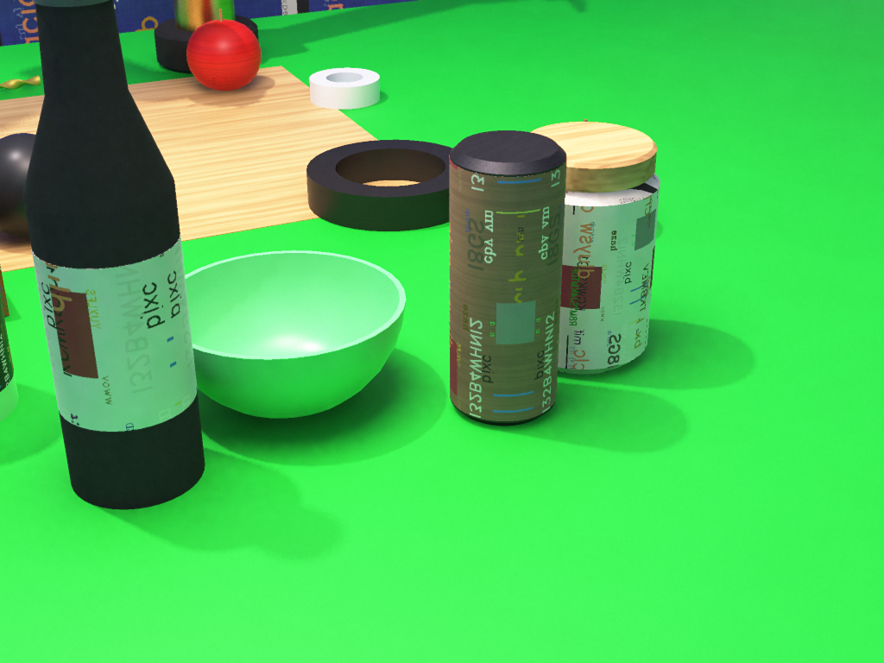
### Determine whether the can @ (505, 274) or the bowl @ (288, 323) is closer to the camera.
(1) the can
(2) the bowl
(1) the can

### Please report the distance between the lens and point (343, 154).
(1) 883 millimetres
(2) 430 millimetres
(1) 883 millimetres

### Estimate how far from the lens point (282, 638) is.
(1) 472 millimetres
(2) 869 millimetres
(1) 472 millimetres

### Point (207, 72) or point (469, 161): which one is nearer the camera?
(1) point (207, 72)
(2) point (469, 161)
(2) point (469, 161)

### Compared with point (87, 286), is point (149, 41) closer to the camera?
(1) No
(2) Yes
(1) No

### Roughly how far is the can @ (505, 274) from the bowl @ (288, 323) in the actual scene?
(1) 251 millimetres
(2) 153 millimetres
(2) 153 millimetres

### How far does point (149, 41) sit from point (469, 161)?
(1) 809 millimetres
(2) 169 millimetres
(3) 77 millimetres
(4) 370 millimetres
(1) 809 millimetres

### i need the depth for point (201, 540)
(1) 124 millimetres
(2) 526 millimetres
(3) 60 millimetres
(4) 256 millimetres
(2) 526 millimetres

